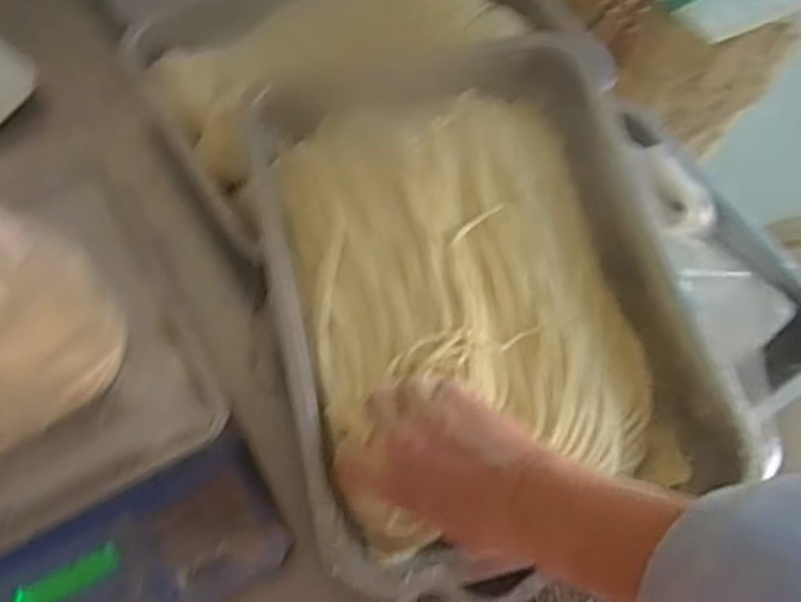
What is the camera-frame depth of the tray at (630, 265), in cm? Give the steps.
Edge pixels: (371, 70), (479, 581)
Physical span across the view ≈ 38.3 cm
Span in pixels = √((479 − 371)² + (581 − 70)²) = 522 px
Focal length ≈ 770 px
Distance = focal length × physical span ÷ span in pixels = 770 × 38.3 ÷ 522 = 56.5 cm
